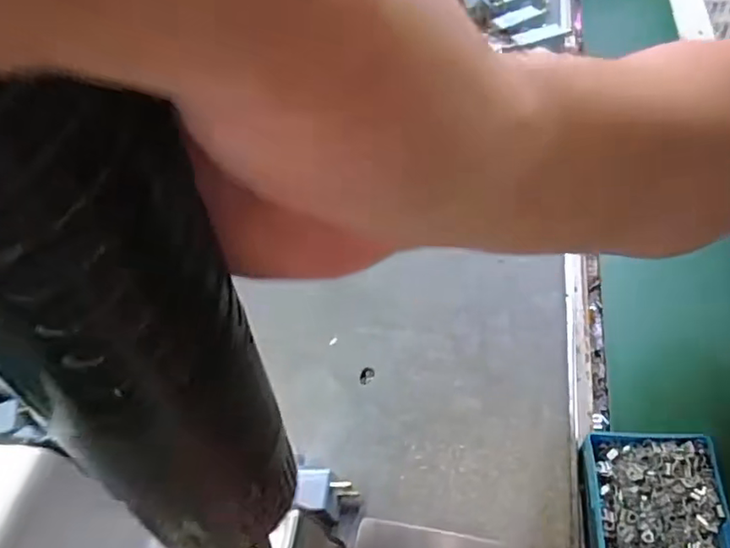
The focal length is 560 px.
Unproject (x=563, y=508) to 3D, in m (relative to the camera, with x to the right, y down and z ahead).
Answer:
(0.103, 0.119, 0.274)

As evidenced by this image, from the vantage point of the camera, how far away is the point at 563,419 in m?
0.299

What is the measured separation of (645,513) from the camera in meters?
0.276

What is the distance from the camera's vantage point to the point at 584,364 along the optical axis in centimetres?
34.5

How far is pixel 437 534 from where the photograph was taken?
26.1 centimetres

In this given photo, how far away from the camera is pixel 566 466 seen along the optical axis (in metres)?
0.286

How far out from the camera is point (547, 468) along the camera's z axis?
28.6 cm

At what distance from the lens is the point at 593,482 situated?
284 mm

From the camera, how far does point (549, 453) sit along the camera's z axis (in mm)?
291

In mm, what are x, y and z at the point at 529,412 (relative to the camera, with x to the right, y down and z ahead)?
(95, 77, 305)

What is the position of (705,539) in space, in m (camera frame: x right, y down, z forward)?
(0.175, 0.136, 0.262)

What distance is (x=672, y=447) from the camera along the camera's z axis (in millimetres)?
284
